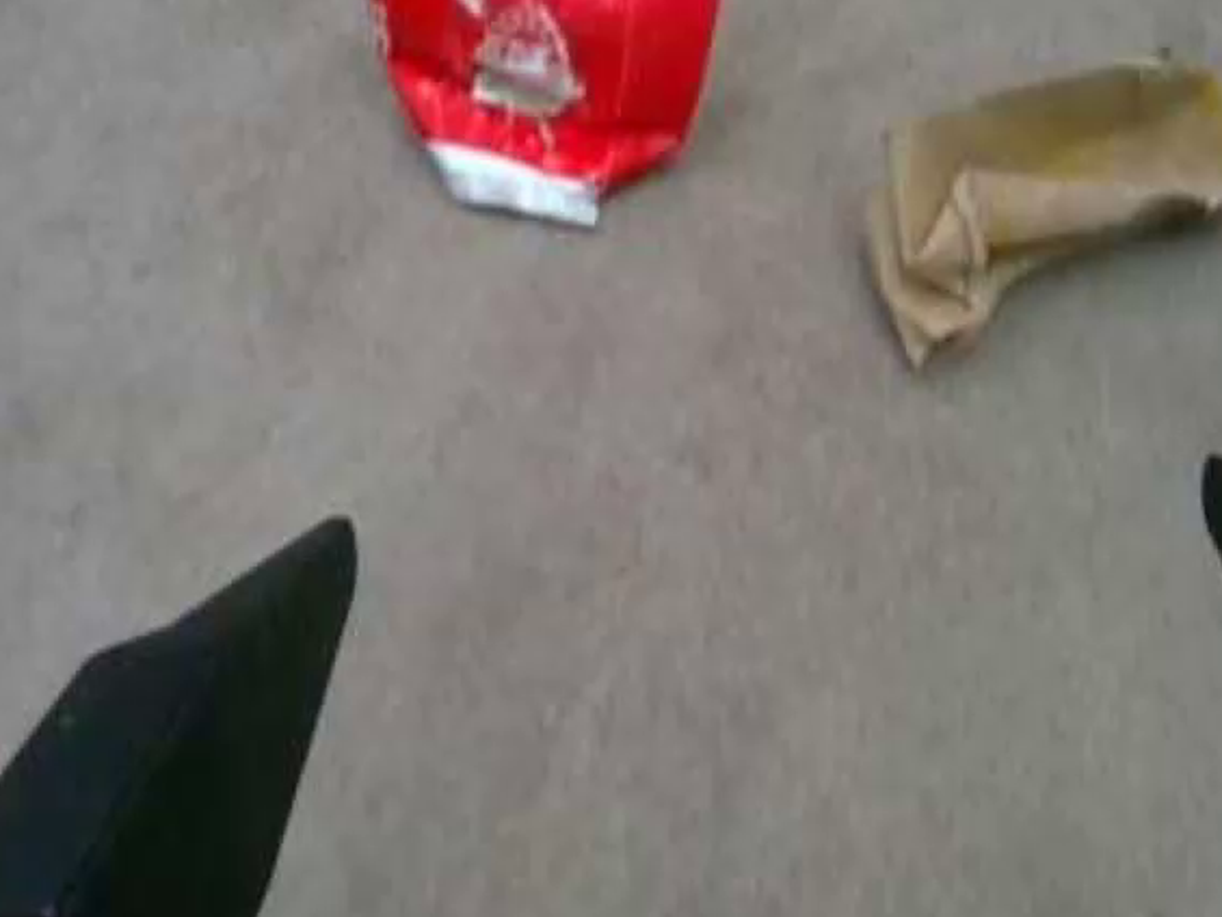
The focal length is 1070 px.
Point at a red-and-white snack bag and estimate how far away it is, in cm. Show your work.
Location: (543, 40)
Edge pixels: (376, 33), (699, 92)
Span in the image = sqrt((699 - 376)^2 + (92 - 33)^2) = 328 px
Actual span ≈ 14.6 cm
Depth = focal length * actual span / span in the image = 1070 * 14.6 / 328 = 47.6 cm
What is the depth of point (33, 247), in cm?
45.6
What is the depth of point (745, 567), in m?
0.384
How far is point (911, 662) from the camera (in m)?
0.366
